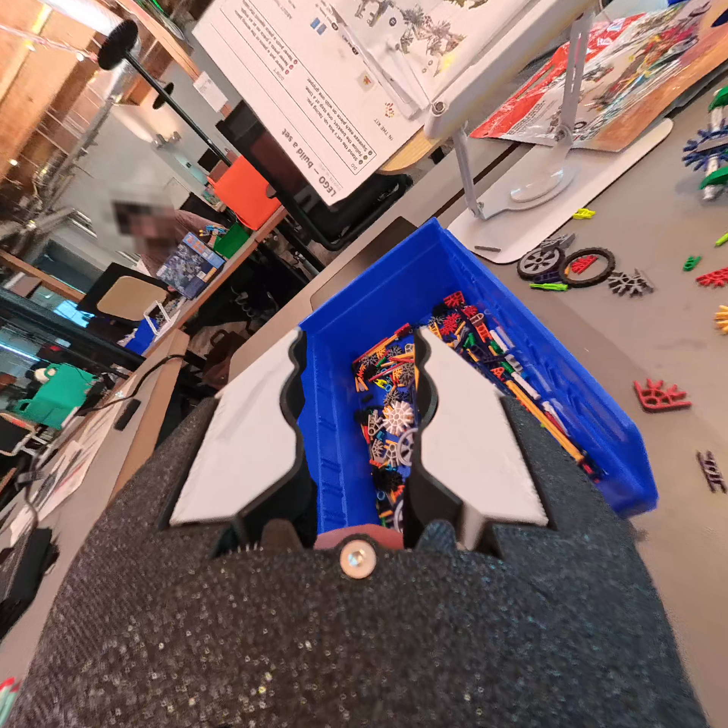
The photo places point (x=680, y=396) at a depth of 208 mm.
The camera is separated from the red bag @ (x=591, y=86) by 438 mm.
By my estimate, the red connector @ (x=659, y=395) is 216 mm from the camera.
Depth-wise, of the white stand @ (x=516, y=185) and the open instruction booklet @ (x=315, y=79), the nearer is the open instruction booklet.
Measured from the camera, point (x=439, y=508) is 70 mm away.
